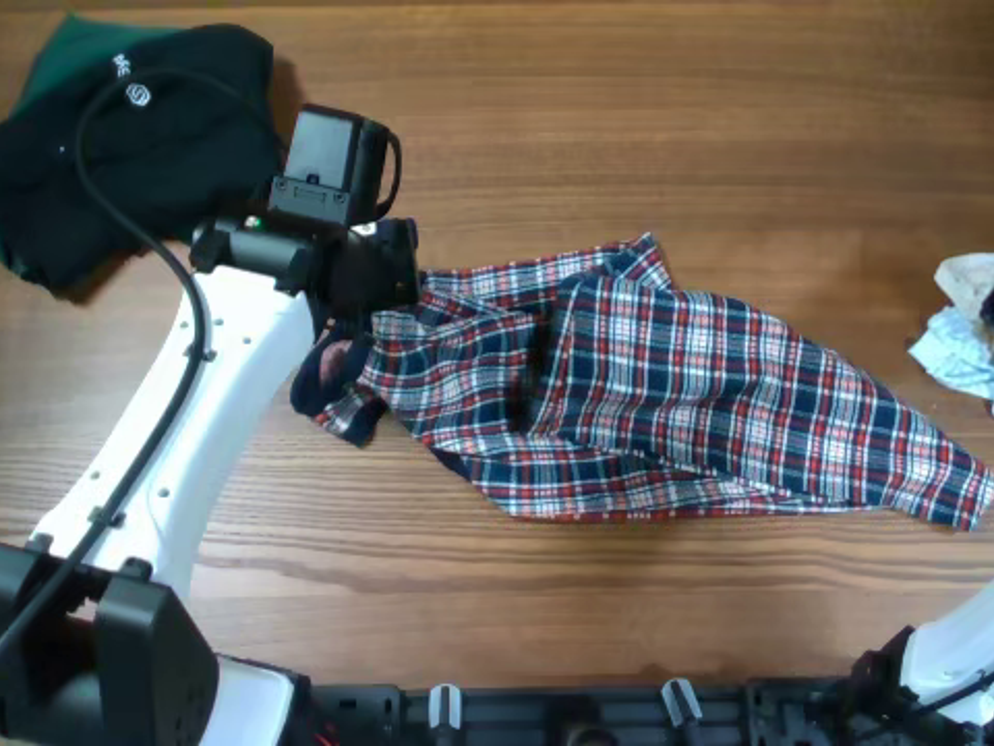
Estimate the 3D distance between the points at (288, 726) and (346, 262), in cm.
35.0
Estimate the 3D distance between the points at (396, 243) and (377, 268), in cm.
3.3
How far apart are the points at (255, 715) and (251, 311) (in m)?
0.295
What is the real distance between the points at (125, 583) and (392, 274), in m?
0.353
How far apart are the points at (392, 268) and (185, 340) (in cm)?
24.3
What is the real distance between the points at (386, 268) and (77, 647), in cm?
35.1
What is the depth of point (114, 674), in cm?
41.0
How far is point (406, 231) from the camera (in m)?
0.709
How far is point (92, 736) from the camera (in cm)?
43.5
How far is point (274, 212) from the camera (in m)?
0.544
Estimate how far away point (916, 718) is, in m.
0.679
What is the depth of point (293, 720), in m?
0.692
